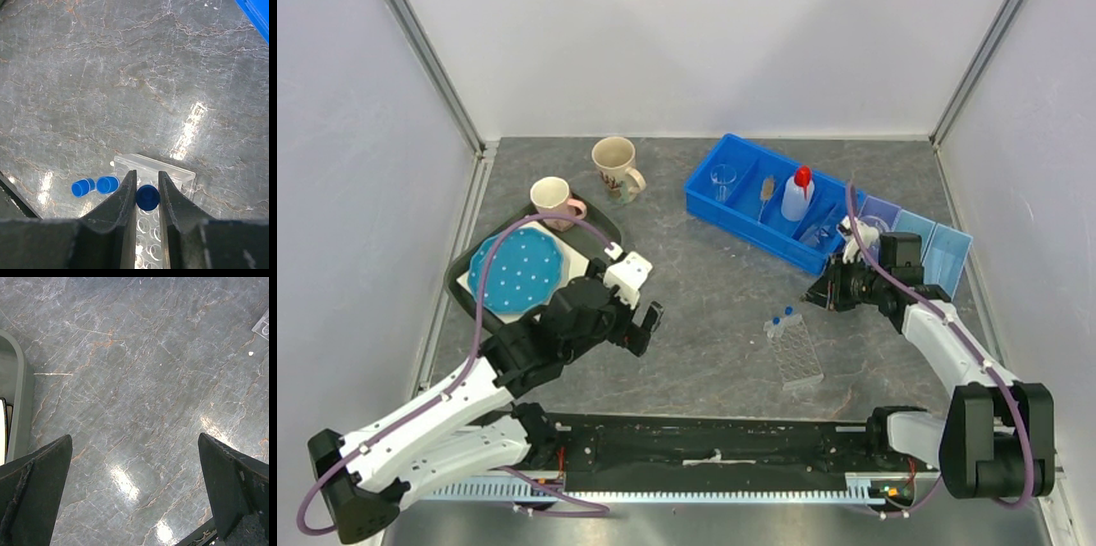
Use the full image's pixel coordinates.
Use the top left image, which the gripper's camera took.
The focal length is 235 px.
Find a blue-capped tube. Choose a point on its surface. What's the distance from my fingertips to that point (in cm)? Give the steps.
Where the fingertips would meet: pixel (148, 176), depth ~ 14.9 cm
Blue-capped tube: pixel (147, 197), depth ~ 11.8 cm
Ahead = object depth - fingertip depth = 11.8 - 14.9 = -3.1 cm
Right of the fingertips ~ 0.0 cm
Down from the fingertips ~ 0.6 cm
Distance = sqrt(ahead**2 + right**2 + down**2) = sqrt((-3.1)**2 + 0.0**2 + 0.6**2) = 3.2 cm
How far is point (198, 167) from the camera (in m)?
0.225
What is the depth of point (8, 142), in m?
0.403
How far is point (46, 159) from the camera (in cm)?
34.7
